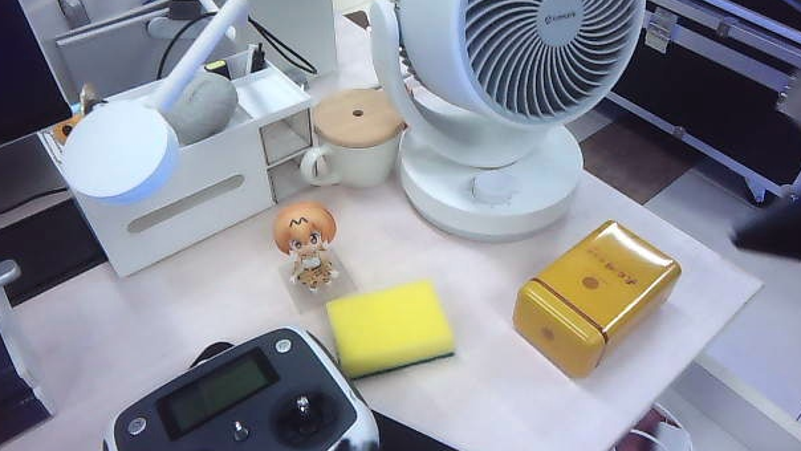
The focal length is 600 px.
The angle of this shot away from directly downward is 43°.
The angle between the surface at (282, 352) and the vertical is 80°.
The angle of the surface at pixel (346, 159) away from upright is 5°.
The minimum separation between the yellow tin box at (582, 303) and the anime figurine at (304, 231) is 0.17 m.
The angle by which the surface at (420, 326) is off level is 1°.
